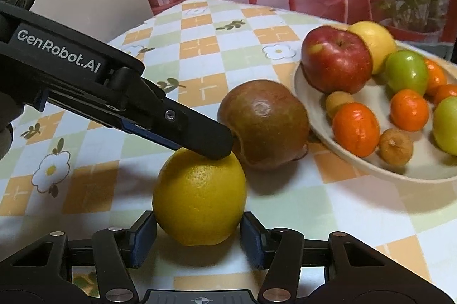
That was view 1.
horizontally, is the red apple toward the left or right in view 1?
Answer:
right
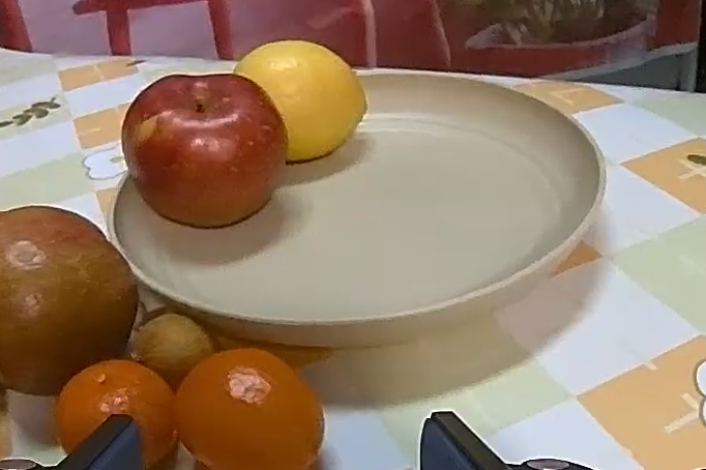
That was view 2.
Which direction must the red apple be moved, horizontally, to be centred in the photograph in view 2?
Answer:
right
